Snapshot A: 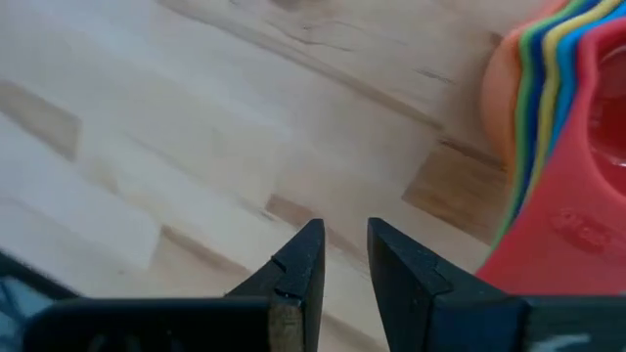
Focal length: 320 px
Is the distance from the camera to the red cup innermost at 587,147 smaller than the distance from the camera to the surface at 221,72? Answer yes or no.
Yes

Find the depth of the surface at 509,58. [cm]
9.6 centimetres

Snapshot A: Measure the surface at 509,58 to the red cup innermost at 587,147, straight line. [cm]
3.4 centimetres

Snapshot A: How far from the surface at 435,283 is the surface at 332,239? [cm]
12.5 centimetres

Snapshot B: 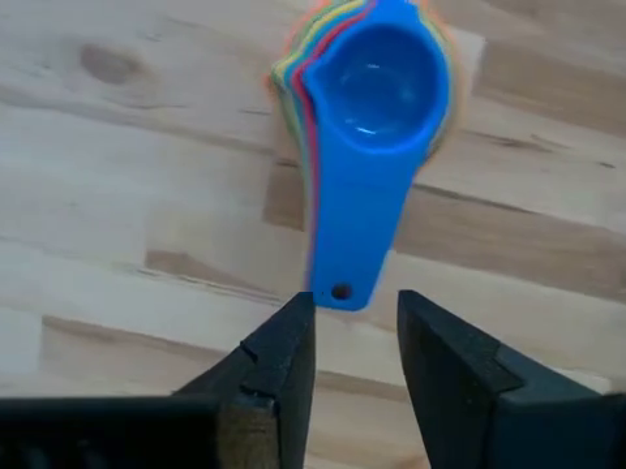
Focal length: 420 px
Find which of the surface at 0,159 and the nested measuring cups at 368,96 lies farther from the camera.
The surface at 0,159

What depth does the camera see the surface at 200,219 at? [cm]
25.7 centimetres

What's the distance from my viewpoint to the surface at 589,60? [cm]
24.2 centimetres

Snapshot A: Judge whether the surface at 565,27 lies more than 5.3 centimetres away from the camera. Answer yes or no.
Yes

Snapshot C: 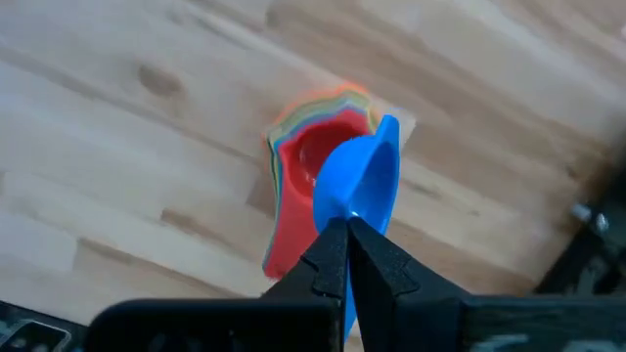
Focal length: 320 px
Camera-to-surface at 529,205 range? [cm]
30.1 centimetres

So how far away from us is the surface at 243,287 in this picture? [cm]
30.8 centimetres

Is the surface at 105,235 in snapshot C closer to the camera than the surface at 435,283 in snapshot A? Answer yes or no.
No

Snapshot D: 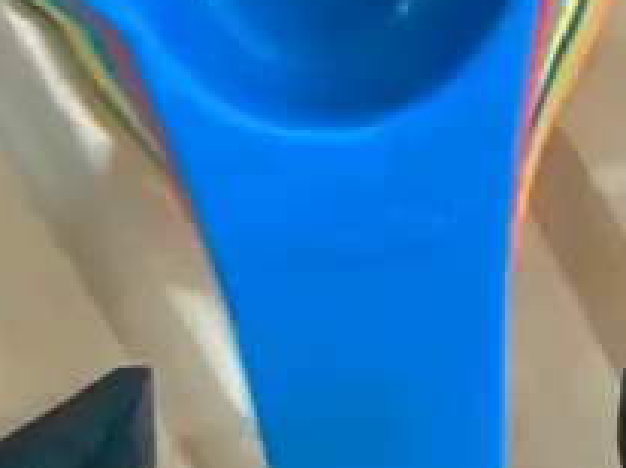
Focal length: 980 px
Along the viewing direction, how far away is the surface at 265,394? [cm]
12.4 centimetres

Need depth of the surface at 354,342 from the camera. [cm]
12.3 centimetres

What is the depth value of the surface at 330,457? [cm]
12.8 centimetres

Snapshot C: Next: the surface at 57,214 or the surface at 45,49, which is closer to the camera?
The surface at 45,49

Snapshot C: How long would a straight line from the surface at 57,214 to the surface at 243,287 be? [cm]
17.5 centimetres

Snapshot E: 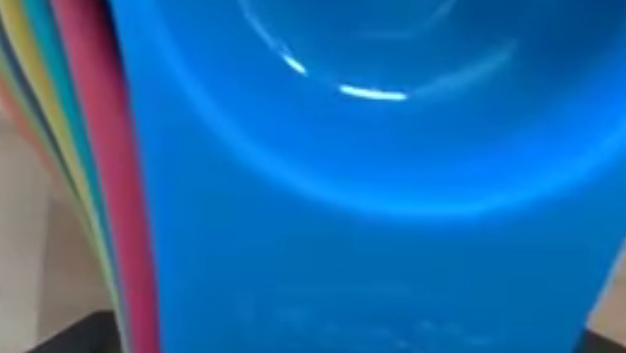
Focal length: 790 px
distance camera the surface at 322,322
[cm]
7.2 centimetres

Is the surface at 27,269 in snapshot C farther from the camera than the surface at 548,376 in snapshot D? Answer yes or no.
Yes

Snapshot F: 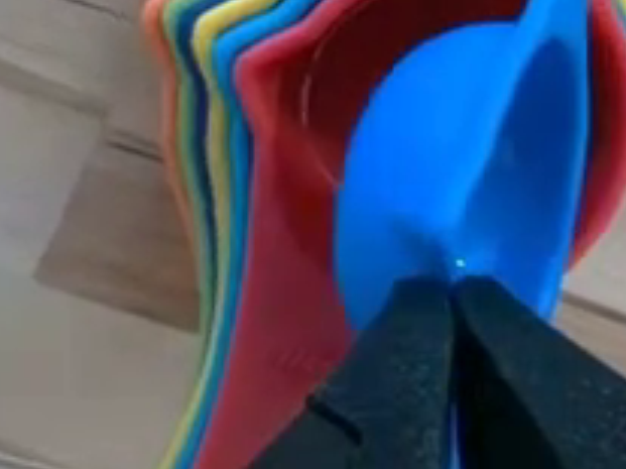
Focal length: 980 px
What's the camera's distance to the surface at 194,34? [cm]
14.1 centimetres

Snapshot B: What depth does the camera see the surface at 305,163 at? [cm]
18.7 centimetres

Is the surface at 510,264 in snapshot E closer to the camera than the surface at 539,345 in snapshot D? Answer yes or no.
Yes

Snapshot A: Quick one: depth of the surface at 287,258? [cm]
7.3 centimetres

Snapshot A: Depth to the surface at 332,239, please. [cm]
18.6 centimetres

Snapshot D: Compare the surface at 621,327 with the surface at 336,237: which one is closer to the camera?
The surface at 336,237

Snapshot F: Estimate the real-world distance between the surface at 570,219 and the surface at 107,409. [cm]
13.7 centimetres

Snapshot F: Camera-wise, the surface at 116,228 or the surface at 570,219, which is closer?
The surface at 570,219

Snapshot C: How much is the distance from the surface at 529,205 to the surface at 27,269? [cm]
47.1 centimetres

